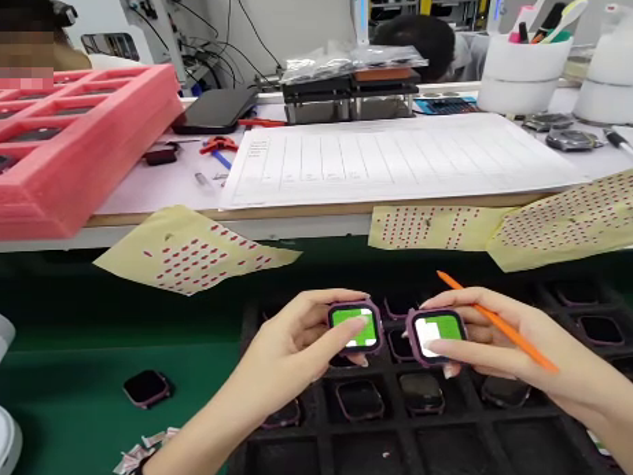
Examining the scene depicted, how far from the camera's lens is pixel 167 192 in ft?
1.311

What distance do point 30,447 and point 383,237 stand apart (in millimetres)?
428

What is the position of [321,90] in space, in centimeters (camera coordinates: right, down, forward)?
(0.6, -23.5, 52.6)

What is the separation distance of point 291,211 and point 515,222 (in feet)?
0.636

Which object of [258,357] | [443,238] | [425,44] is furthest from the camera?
[425,44]

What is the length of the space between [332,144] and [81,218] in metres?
0.255

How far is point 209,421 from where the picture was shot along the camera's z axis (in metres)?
0.257

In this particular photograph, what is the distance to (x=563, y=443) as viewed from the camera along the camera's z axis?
36.7 centimetres

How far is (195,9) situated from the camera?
2812 millimetres

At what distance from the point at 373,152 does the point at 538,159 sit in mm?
154

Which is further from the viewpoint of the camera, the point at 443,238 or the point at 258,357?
the point at 443,238

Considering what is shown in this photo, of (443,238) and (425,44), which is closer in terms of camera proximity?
(443,238)

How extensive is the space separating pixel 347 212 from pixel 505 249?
0.532 feet

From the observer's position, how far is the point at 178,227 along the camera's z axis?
1.261 ft

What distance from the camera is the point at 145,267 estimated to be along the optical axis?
0.426m

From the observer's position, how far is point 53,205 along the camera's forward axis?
1.029 ft

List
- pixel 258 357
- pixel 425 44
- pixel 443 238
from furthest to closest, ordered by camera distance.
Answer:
1. pixel 425 44
2. pixel 443 238
3. pixel 258 357

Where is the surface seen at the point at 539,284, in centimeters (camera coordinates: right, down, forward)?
(27.1, 7.5, 52.3)

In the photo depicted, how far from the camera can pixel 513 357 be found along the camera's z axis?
0.841 ft

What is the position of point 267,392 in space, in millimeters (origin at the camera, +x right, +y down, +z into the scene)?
(-29, 122, 261)

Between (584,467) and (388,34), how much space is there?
1.001 m

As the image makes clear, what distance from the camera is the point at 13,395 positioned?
0.472 m
